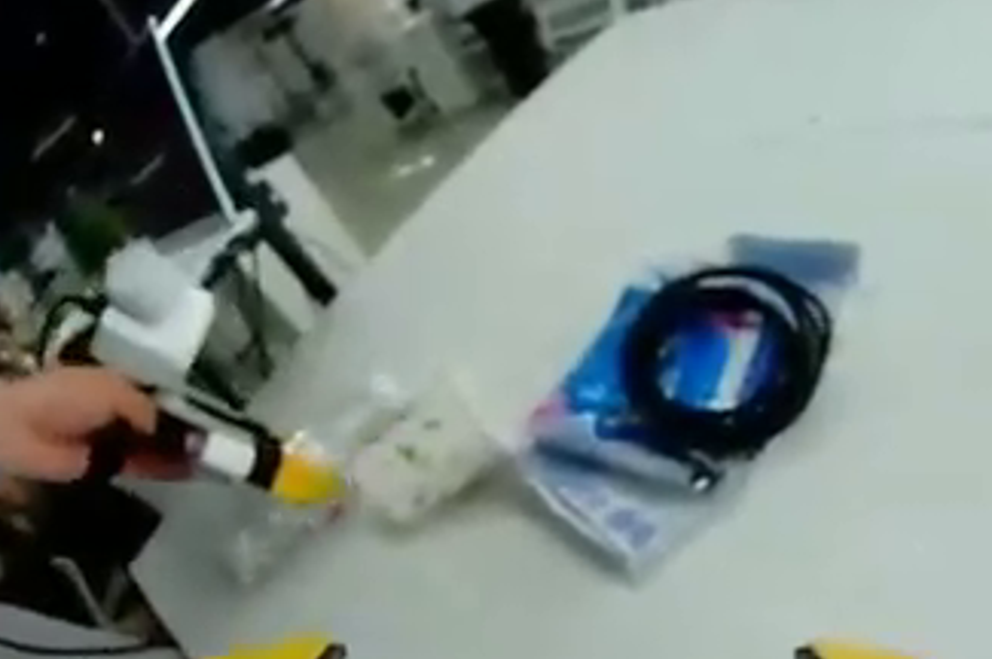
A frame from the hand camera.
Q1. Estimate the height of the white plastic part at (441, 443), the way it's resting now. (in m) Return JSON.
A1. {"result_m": 0.055}

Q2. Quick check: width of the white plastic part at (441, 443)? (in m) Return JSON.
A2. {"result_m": 0.054}

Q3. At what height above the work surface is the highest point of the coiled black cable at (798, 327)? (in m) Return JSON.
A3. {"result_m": 0.040}

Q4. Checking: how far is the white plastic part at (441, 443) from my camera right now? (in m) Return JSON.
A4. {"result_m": 0.355}

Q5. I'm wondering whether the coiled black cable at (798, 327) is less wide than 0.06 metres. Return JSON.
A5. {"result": false}

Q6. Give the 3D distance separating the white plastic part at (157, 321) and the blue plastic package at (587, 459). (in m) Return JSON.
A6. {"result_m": 0.258}

